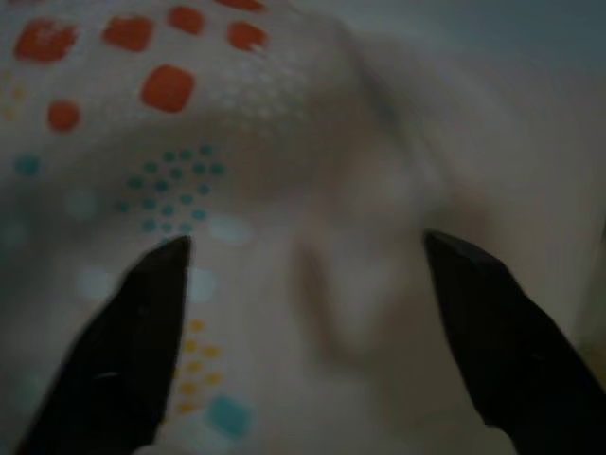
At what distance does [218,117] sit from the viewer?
18.9 centimetres

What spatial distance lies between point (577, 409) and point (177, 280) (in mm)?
81

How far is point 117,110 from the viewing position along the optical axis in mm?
180

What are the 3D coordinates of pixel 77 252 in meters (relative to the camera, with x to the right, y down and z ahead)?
(-0.103, 0.013, 0.174)

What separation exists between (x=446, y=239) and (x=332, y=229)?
0.344 ft

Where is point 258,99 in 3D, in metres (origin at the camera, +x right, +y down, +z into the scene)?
(-0.022, -0.062, 0.194)

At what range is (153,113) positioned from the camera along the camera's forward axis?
183mm

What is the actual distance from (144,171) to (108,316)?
0.408 ft

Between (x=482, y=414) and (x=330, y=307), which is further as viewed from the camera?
(x=330, y=307)

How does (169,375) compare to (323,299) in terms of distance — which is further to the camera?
(323,299)

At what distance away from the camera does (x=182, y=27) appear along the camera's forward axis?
0.192m

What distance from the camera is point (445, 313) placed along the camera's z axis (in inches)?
3.68

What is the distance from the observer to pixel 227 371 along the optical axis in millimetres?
183

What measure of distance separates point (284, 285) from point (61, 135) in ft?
0.413

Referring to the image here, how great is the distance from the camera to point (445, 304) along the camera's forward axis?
0.094 m

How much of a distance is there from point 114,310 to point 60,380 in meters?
0.014

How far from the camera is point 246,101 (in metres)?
0.192

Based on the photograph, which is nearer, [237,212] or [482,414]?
[482,414]

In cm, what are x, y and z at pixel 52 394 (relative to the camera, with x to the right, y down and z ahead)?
(-4.0, 2.8, 6.1)

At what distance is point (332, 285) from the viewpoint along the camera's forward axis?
197 mm

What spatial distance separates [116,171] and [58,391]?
137 mm
